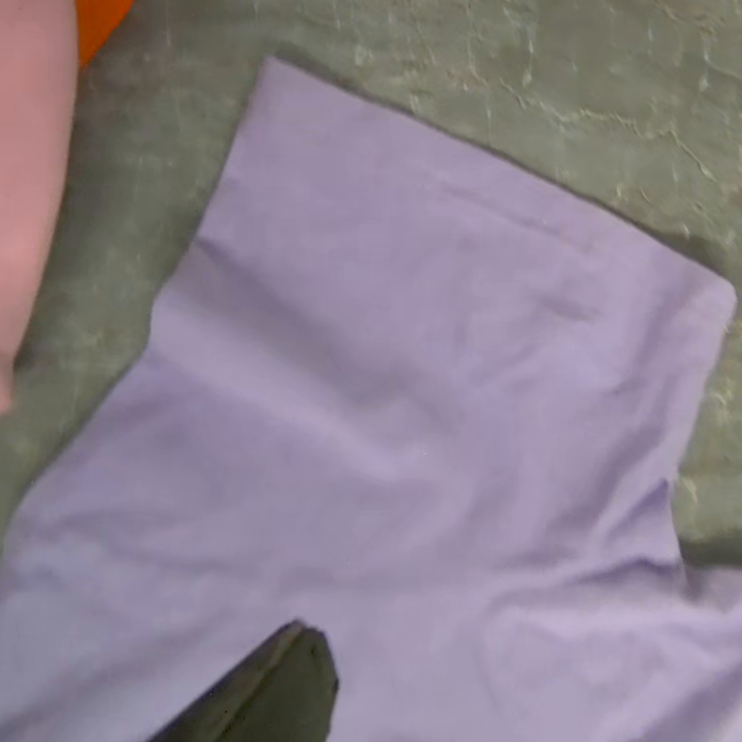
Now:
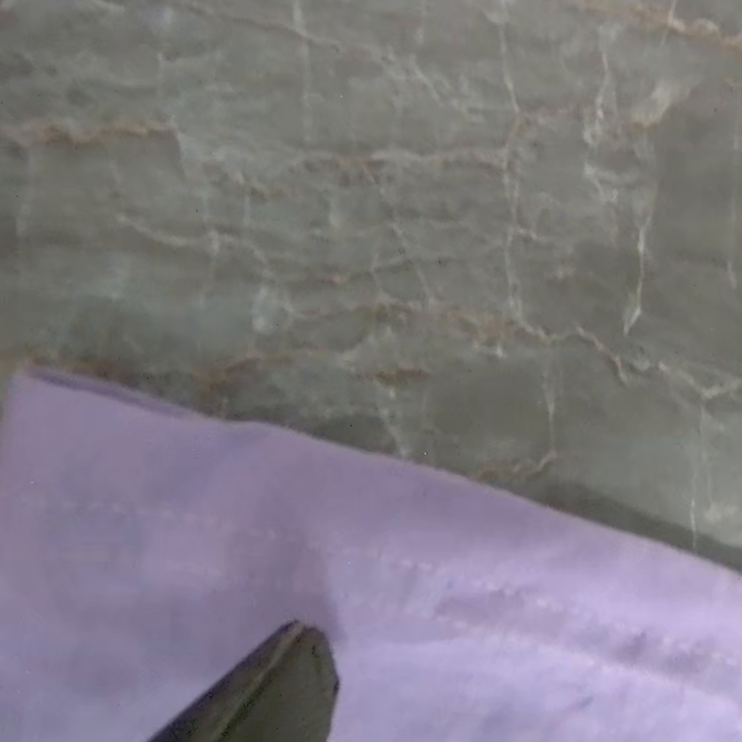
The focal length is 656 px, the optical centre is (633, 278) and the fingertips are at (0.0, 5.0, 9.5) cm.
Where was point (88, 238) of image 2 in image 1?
[284, 15]
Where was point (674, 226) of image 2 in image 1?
[545, 41]
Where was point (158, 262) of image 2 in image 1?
[314, 28]
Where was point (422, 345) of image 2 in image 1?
[429, 79]
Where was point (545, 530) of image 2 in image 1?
[488, 165]
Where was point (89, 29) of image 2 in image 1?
out of view
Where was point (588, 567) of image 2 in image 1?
[509, 184]
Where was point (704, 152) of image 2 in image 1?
[560, 9]
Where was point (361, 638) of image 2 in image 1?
[404, 197]
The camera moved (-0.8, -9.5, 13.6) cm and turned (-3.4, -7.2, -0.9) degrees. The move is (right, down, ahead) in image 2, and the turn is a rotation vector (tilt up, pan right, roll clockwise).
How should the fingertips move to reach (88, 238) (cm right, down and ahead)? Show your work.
In image 1: (284, 15)
Lens distortion: small
With the camera's turn undone = (284, 15) rotated by (3.4, 7.2, 0.9) degrees = (381, -20)
Disparity in x = 381 − 88 = 293 px
Pixels from centre = 381 − 633 = -252 px
Depth = (focal length × move right − pixels from centre × move ahead) ÷ disparity = (656 × (-0.8) − (-252) × 13.6) ÷ 293 = (-524.8 − (-3427.2)) ÷ 293 = 2902.4 ÷ 293 = 9.9 cm
Right of the camera = (x − centre x) × depth ÷ focal length = (88 − 633) × 9.9 ÷ 656 = -8.2 cm
Down from the camera = (y − centre y) × depth ÷ focal length = (238 − 278) × 9.9 ÷ 656 = -0.6 cm
Offset = (right, down, depth) − fingertips = (-8.2, -0.6, 9.9) − (0.0, 5.0, 9.5) = (-8.2, -5.6, 0.4) cm
Between the fingers? no
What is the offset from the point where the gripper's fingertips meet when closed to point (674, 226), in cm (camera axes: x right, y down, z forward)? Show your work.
In image 1: (545, 41)
Lens distortion: small, but non-square pixels can throw off triangulation
Depth by eye ≈ 12.1 cm
Right of the camera = (x − centre x) × depth ÷ focal length = (674 − 633) × 12.1 ÷ 656 = 0.8 cm
Down from the camera = (y − centre y) × depth ÷ focal length = (226 − 278) × 12.1 ÷ 656 = -1.0 cm
Offset = (right, down, depth) − fingertips = (0.8, -1.0, 12.1) − (0.0, 5.0, 9.5) = (0.8, -6.0, 2.6) cm
Between the fingers? no
